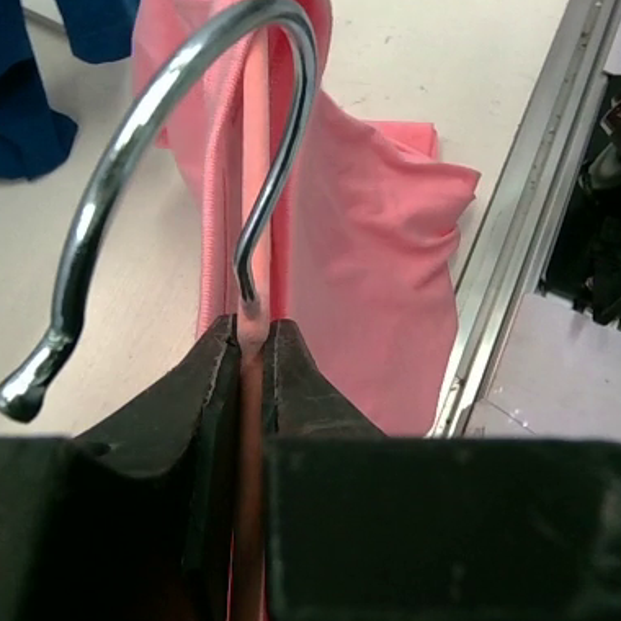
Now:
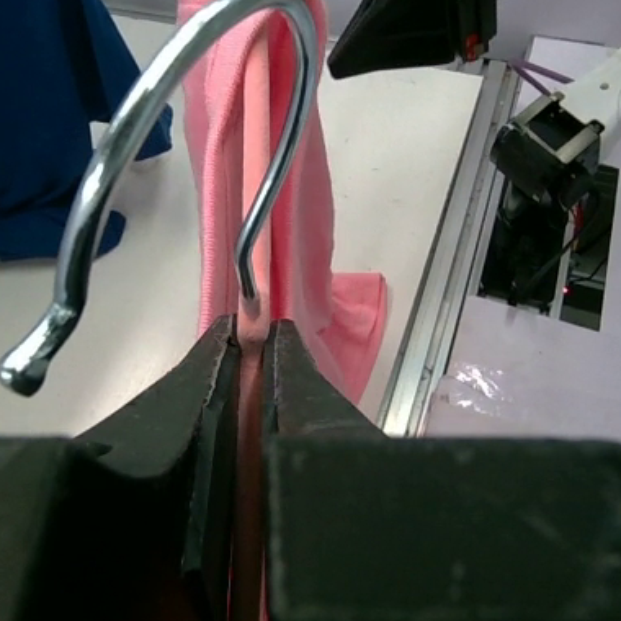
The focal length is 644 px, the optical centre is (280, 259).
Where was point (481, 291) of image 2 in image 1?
[541, 285]
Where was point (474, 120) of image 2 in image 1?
[562, 27]
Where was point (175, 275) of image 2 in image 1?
[142, 215]
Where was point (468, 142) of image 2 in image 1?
[549, 60]
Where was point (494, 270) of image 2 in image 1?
[563, 253]
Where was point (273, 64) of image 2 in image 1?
moved
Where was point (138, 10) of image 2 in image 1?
out of view
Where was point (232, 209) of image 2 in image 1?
moved
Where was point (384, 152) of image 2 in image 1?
[437, 63]
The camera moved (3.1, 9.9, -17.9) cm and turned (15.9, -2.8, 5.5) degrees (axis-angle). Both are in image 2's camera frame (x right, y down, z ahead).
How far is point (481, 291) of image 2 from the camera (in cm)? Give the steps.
Same point in image 1: (541, 285)
Lens distortion: small
Without the rotation = (541, 285) rotated by (-15.9, 2.8, -5.5) degrees = (602, 444)
Shift in y = 444 - 291 = 153 px
Pixels from centre = 444 - 259 = 185 px
Depth = (focal length · move down - pixels from centre · move ahead) / shift = (644 · 9.9 - 185 · (-17.9)) / 153 = (6375.6 - (-3311.5)) / 153 = 9687.1 / 153 = 63.3 cm
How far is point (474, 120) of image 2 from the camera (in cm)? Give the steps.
Same point in image 1: (562, 27)
Lens distortion: small
Without the rotation = (562, 27) rotated by (-15.9, 2.8, -5.5) degrees = (567, 186)
Shift in x = 567 - 474 = 93 px
Pixels from centre = 567 - 280 = 287 px
Depth = (focal length · move right - pixels from centre · move ahead) / shift = (644 · 3.1 - 287 · (-17.9)) / 93 = (1996.4 - (-5137.3)) / 93 = 7133.7 / 93 = 76.7 cm
